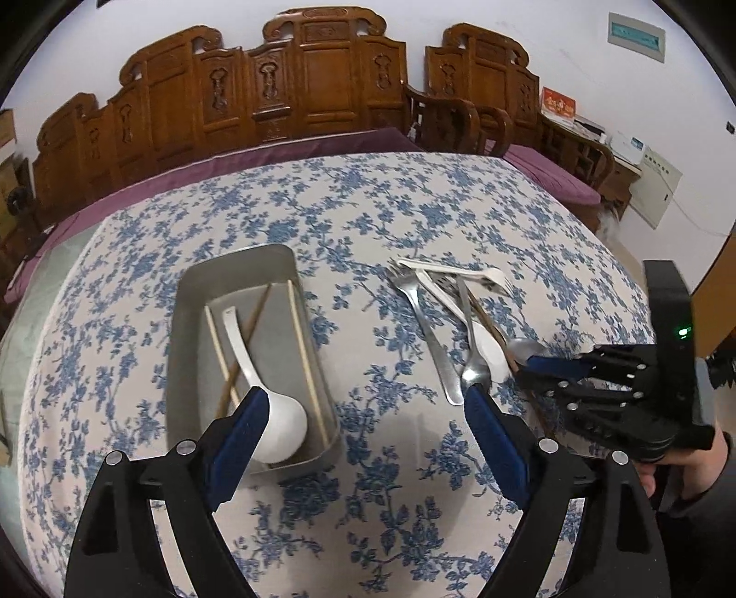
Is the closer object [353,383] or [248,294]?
[353,383]

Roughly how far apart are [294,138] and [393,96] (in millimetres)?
474

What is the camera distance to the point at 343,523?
162 millimetres

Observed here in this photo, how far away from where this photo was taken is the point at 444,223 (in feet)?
1.301

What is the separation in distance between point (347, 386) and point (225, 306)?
0.525 feet

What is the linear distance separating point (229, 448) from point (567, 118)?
200.7 cm

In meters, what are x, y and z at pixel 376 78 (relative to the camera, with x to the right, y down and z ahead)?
(0.040, -1.015, 0.913)

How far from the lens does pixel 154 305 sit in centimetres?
28.3

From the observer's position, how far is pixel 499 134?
67.2 cm

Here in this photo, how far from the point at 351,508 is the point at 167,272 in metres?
0.367

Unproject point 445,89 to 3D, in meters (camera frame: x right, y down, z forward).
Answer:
(0.364, -1.053, 0.988)

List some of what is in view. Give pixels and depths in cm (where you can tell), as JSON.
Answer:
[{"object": "grey metal tray", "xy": [193, 295], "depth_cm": 25.6}, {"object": "white ceramic spoon", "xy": [276, 423]}, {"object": "blue floral cloth", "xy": [414, 207], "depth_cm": 42.0}]

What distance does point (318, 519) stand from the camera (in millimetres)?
163

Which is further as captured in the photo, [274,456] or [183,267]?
[183,267]

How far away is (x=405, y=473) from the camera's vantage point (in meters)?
0.188

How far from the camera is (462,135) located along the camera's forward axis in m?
0.686

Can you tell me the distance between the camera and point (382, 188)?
45.8 cm

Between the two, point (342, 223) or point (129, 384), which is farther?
point (342, 223)
